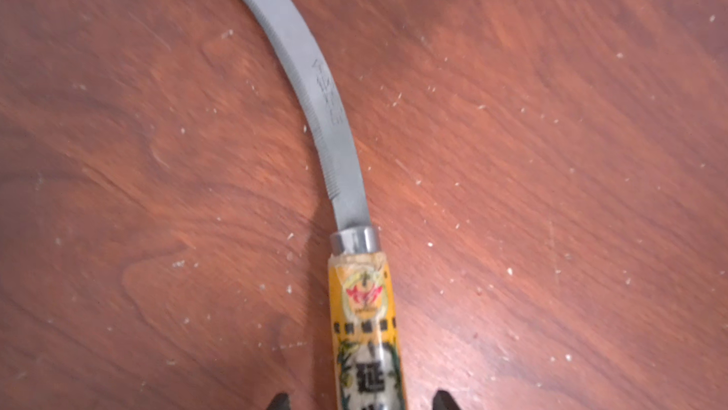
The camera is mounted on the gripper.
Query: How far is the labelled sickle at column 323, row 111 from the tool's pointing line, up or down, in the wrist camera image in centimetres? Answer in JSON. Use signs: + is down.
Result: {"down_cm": -6.3}
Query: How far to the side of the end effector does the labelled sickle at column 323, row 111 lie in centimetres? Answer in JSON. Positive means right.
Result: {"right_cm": -1.5}
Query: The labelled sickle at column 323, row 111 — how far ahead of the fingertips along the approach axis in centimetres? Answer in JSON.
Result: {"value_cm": 6.2}
